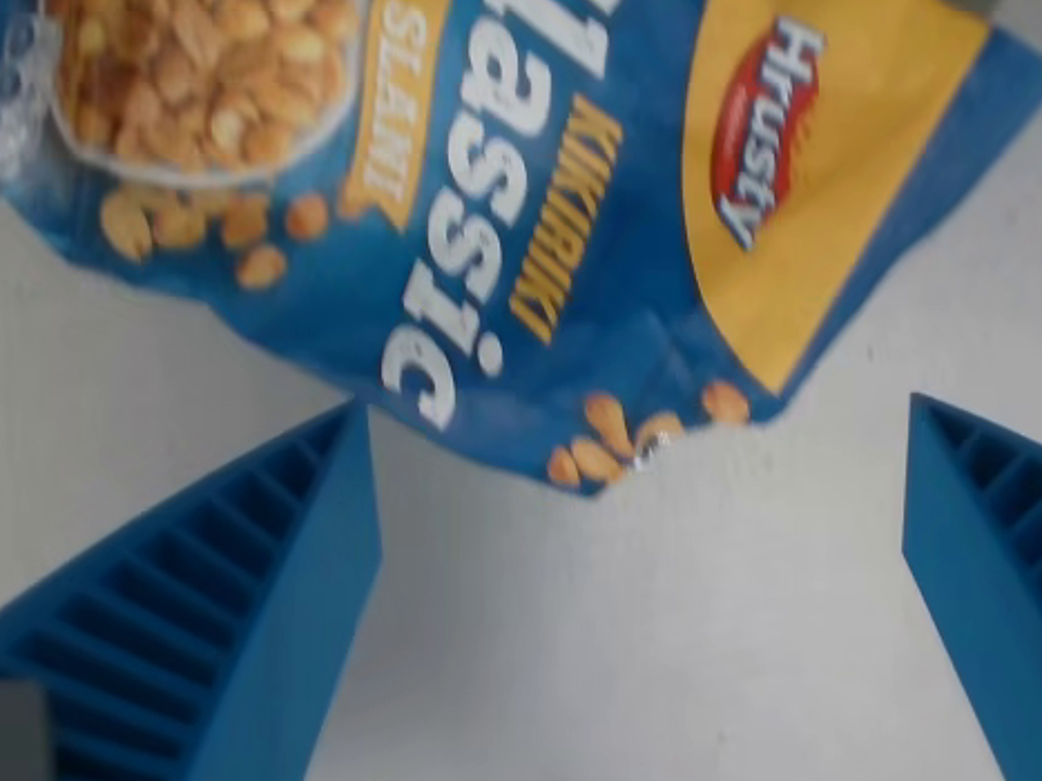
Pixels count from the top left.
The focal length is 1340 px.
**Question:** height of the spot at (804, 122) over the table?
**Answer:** 0.028m

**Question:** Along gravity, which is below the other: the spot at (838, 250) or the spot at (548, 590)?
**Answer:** The spot at (548, 590)

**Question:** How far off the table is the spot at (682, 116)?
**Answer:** 0.022m

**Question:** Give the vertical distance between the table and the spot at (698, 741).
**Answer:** 0.000m

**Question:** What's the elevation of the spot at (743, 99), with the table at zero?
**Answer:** 0.024m

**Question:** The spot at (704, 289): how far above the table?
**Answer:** 0.030m

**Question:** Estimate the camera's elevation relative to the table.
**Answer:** 0.308m

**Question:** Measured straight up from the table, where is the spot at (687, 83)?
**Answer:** 0.022m

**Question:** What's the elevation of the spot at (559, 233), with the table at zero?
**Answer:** 0.019m

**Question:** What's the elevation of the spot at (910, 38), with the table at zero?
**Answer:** 0.031m

